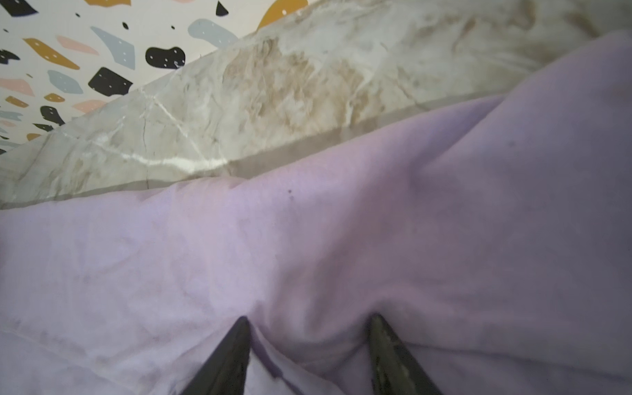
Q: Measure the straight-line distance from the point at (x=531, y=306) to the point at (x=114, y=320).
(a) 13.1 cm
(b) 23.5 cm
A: (b)
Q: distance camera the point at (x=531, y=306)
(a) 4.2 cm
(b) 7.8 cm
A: (b)
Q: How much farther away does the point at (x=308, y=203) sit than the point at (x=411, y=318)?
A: 2.2 cm
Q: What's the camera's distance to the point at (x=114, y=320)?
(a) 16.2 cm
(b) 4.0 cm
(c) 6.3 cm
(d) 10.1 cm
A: (a)
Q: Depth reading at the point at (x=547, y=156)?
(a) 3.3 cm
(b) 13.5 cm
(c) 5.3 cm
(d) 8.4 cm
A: (d)
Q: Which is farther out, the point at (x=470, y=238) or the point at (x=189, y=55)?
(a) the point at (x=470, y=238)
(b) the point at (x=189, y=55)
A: (b)
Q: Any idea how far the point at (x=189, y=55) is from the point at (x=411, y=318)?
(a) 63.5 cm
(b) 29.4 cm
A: (b)
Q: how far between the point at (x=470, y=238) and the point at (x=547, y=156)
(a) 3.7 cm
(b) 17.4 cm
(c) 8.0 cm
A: (a)
